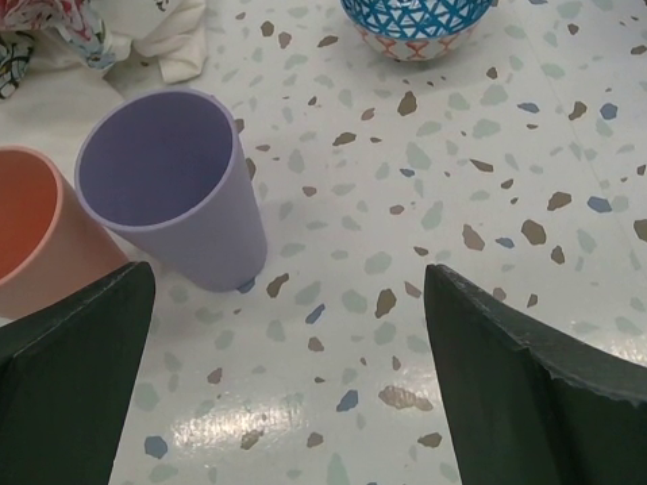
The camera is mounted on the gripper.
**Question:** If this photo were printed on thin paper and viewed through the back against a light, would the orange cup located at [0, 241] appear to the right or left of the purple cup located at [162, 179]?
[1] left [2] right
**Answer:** 2

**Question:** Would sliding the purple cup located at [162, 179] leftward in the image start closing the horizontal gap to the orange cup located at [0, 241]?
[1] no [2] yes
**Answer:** 2

